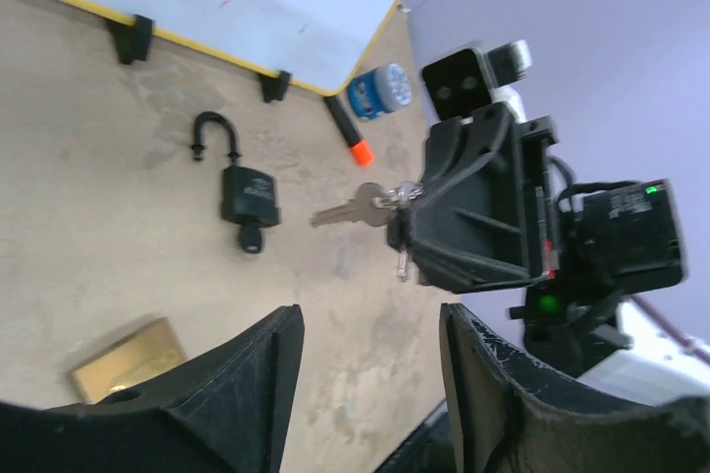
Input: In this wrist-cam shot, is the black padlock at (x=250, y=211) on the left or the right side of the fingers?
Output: My answer: left.
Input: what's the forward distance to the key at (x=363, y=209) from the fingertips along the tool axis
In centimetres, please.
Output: 5.4 centimetres in the pointing direction.
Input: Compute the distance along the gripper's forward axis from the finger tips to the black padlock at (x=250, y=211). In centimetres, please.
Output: About 19.4 centimetres, forward only.
